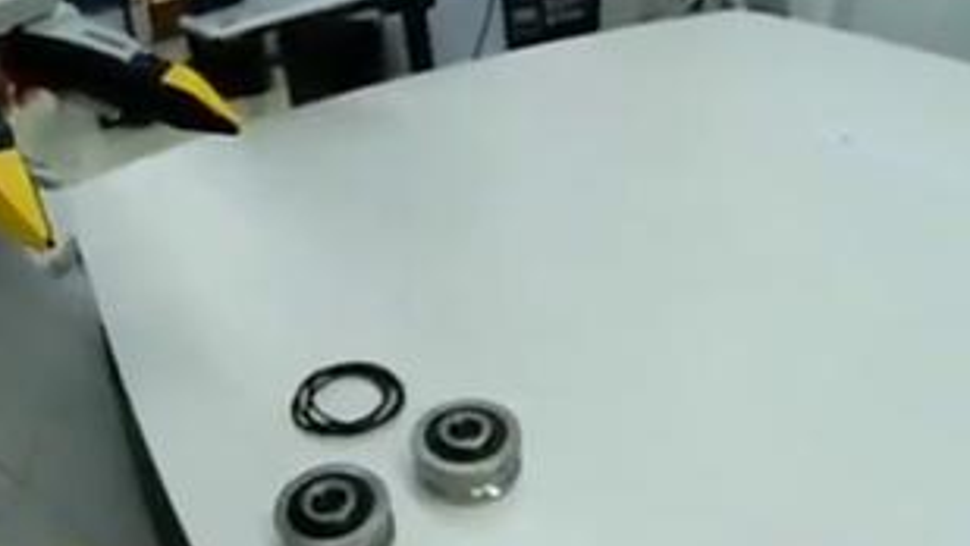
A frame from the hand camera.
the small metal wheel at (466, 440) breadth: 1.6 inches.
